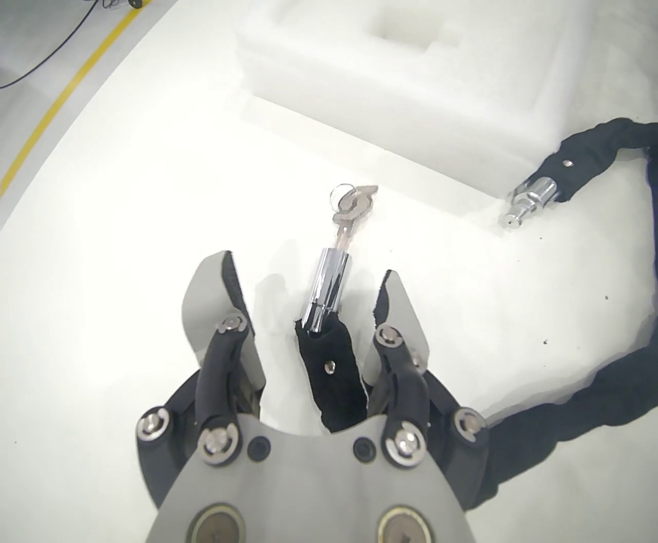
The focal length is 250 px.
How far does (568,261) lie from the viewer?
145mm

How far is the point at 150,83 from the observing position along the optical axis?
0.204m

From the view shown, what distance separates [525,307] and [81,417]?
0.297 metres

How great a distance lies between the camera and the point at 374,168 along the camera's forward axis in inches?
6.62

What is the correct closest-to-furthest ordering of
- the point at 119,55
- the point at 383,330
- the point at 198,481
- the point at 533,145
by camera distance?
the point at 198,481 → the point at 383,330 → the point at 533,145 → the point at 119,55

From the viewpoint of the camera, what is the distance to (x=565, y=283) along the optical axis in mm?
142

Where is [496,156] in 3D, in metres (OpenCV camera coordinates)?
(0.101, -0.066, 0.131)

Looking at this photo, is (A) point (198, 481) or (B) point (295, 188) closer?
(A) point (198, 481)

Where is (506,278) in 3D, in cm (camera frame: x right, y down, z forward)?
(11.8, 0.1, 14.7)

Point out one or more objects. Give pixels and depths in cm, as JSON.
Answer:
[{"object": "chrome lock cylinder", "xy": [326, 288], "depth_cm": 14.1}]

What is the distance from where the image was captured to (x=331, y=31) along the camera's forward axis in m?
0.152

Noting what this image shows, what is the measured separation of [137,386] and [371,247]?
17.8cm

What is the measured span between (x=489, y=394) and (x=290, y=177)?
184 millimetres

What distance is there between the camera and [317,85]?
151 millimetres

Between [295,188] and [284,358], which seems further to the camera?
[295,188]

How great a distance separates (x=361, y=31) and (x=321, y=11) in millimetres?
34

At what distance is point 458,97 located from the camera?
0.433ft

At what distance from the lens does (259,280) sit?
6.36 inches
